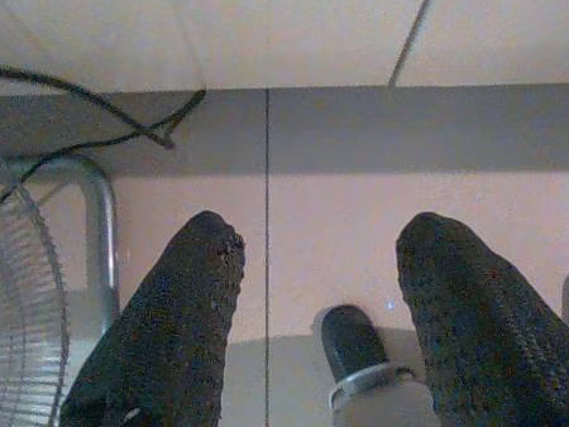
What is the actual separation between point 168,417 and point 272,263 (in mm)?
599

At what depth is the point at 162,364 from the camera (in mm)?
64

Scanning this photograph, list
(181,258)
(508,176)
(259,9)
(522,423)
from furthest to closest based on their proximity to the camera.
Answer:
(508,176) → (259,9) → (181,258) → (522,423)

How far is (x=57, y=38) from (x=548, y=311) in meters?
0.484

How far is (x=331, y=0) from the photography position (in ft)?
1.287

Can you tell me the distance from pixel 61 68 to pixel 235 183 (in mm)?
247

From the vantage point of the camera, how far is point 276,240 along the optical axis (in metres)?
0.660

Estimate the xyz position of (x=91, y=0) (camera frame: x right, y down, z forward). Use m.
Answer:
(-0.150, -0.166, 0.391)

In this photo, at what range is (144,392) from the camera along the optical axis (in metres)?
0.061

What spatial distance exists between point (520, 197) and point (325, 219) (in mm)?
243

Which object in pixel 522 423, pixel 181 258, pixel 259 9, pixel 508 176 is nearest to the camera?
pixel 522 423

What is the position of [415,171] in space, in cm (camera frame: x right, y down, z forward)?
(16.6, -5.4, 65.0)

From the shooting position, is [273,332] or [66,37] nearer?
[66,37]

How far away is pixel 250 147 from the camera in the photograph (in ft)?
2.189

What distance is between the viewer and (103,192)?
65.1cm

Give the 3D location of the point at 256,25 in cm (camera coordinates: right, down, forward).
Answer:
(-2.4, -16.1, 43.4)

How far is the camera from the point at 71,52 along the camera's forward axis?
0.484 meters

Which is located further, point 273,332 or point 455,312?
point 273,332

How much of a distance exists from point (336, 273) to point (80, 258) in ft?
1.085

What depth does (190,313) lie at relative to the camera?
72 mm

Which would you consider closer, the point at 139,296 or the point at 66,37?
the point at 139,296

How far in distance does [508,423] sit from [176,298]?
0.046 m

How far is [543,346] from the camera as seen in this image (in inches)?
2.55
